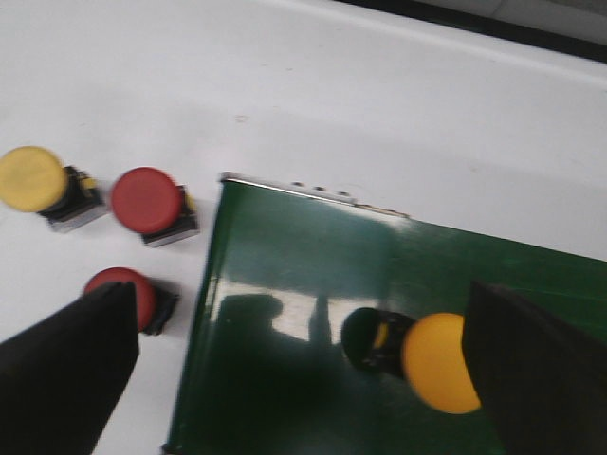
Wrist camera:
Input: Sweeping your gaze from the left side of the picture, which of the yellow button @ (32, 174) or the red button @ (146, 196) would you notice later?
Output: the red button
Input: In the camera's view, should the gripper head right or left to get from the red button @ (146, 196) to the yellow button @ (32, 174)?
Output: left
